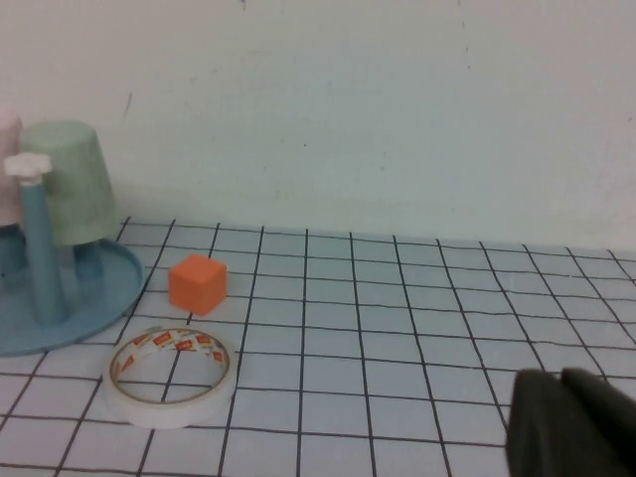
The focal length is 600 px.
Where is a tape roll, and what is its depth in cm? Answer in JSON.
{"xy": [153, 414], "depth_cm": 35.0}
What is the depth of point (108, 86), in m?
0.514
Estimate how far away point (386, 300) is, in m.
0.486
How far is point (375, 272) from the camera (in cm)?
52.0
